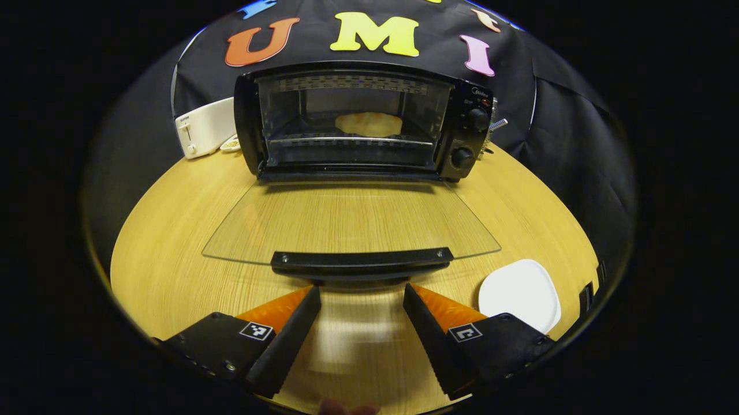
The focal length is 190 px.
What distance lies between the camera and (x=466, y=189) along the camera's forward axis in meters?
0.273

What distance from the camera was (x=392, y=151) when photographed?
0.253m

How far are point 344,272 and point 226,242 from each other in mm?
147

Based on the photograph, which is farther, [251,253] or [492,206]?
[492,206]

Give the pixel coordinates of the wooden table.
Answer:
(173, 230)

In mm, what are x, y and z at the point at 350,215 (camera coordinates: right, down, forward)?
(-21, 5, 210)

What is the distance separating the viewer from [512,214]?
0.770 feet

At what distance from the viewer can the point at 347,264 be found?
0.397 feet

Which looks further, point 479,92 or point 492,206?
point 492,206

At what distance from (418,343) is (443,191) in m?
0.230

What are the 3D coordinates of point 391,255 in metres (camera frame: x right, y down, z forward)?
(0.017, 0.035, 0.129)

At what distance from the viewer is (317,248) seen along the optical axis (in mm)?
173

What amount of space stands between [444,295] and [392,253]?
3.00 inches

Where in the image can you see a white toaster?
(203,127)

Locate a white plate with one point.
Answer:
[521,294]

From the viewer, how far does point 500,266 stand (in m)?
0.165

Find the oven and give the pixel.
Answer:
[358,124]

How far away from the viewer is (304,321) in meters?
0.096

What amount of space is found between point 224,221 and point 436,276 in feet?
0.838

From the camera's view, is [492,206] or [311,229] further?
[492,206]

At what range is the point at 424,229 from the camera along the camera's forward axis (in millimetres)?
201
